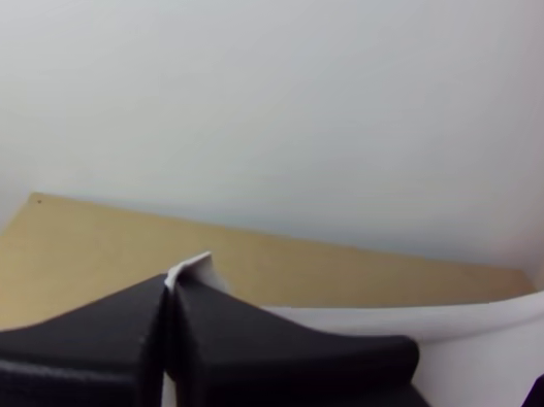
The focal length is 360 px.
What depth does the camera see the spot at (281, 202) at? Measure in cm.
about 60.9 centimeters

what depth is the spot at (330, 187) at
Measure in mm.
about 610 millimeters

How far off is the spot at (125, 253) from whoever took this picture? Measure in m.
about 0.460 meters

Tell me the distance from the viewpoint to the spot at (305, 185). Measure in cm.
about 60.1 centimeters

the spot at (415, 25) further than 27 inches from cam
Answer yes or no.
no

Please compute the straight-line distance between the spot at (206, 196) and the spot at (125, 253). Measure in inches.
about 6.8 inches

